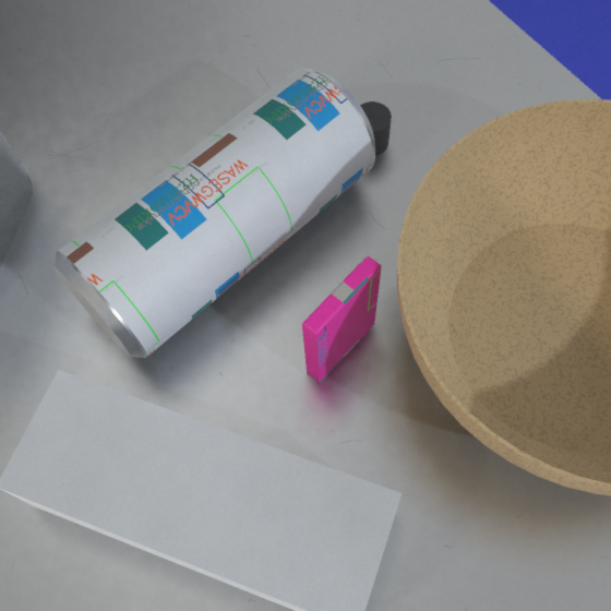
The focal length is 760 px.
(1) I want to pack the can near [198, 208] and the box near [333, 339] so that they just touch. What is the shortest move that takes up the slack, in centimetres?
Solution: 4
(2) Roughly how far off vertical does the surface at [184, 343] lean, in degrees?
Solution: 90
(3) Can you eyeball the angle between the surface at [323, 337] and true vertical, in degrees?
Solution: 0
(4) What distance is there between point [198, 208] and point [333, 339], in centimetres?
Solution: 7
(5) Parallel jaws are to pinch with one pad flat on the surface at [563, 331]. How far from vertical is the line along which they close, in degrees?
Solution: 0
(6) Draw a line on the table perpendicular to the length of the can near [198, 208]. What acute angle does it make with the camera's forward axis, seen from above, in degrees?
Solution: 44
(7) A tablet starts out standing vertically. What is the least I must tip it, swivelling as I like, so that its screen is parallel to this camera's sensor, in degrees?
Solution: 65
